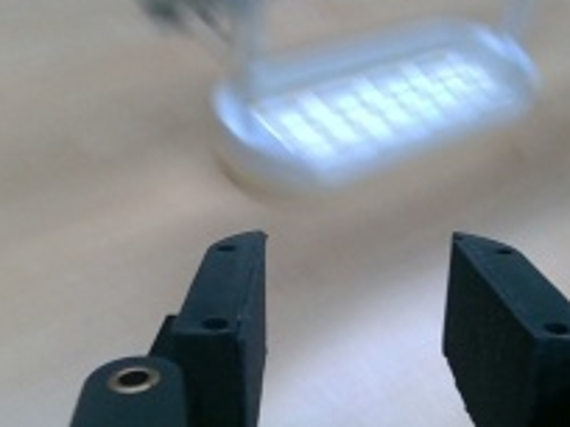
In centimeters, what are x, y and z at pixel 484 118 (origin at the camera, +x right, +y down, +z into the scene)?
(9.6, -4.6, 29.3)

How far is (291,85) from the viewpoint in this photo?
289mm

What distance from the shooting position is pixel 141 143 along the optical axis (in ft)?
0.904

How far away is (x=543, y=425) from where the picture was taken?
7.3 centimetres

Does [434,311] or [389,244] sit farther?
[389,244]

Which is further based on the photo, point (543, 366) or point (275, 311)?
point (275, 311)

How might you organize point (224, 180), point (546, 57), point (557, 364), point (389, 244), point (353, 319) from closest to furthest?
1. point (557, 364)
2. point (353, 319)
3. point (389, 244)
4. point (224, 180)
5. point (546, 57)

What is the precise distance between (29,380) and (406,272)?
0.135 m

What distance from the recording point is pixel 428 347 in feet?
0.662

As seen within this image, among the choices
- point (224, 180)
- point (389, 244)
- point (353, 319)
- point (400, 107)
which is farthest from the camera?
point (400, 107)

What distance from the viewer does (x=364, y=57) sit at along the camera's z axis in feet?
1.008

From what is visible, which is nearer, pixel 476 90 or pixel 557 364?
pixel 557 364

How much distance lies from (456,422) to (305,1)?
0.295 meters

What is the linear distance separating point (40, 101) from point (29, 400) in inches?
6.44

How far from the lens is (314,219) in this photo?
246 mm

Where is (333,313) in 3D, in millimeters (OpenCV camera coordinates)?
(17, 35, 210)

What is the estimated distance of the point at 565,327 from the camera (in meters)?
0.073

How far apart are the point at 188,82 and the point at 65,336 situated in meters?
0.161

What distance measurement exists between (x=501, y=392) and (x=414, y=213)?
6.87 inches

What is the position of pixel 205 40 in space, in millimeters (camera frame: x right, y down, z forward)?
(-45, -98, 350)

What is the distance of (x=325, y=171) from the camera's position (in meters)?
0.248

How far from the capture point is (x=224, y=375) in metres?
0.073

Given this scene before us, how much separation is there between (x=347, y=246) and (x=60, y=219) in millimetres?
112
